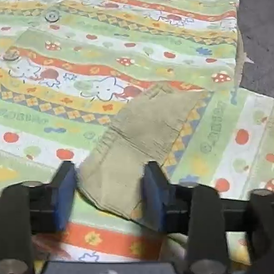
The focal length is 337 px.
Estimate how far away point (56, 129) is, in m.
0.200
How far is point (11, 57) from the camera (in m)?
0.255
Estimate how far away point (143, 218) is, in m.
0.152
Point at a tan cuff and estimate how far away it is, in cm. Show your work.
Pixel: (146, 132)
Endpoints: (109, 124), (169, 159)
Size in pixels = sqrt((169 - 109)^2 + (159 - 124)^2) = 69 px
Physical size ≈ 4.0 cm
Depth = focal length * physical size / size in pixels = 337 * 4.0 / 69 = 19.5 cm
